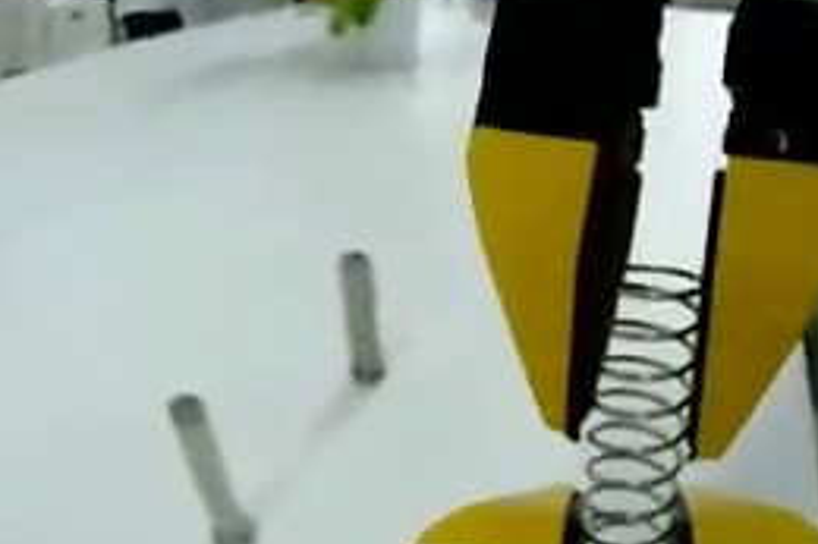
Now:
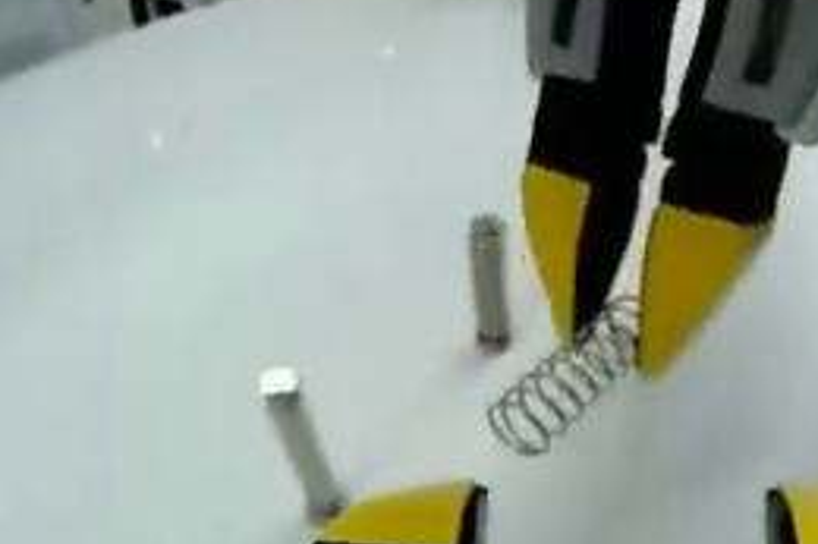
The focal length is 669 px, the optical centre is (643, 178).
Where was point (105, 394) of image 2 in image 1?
out of view
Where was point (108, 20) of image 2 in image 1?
out of view
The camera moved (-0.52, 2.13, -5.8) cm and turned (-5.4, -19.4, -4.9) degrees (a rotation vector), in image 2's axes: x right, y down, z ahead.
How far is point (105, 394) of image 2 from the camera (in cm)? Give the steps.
Same point in image 1: out of view, so can't triangulate
Depth ≈ 20.8 cm
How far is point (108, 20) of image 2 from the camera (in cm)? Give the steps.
Same point in image 1: out of view, so can't triangulate
Depth ≈ 205.7 cm
